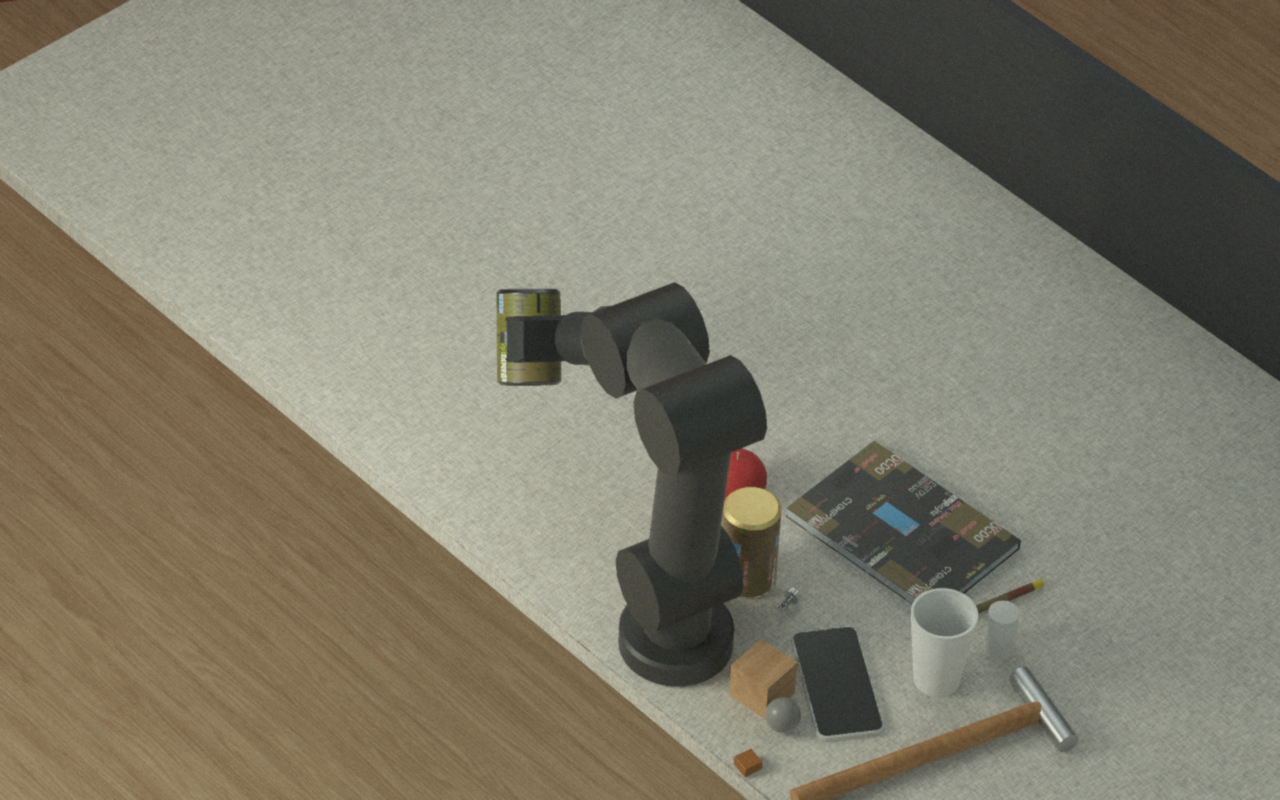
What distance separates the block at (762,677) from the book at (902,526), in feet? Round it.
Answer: roughly 1 foot
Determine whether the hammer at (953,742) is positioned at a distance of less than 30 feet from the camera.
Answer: yes
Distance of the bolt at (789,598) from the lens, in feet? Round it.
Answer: It's about 17 feet away.
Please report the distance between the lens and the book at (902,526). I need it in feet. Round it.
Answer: 17 feet from the camera.
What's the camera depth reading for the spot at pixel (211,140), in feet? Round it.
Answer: I'd say 18 feet.
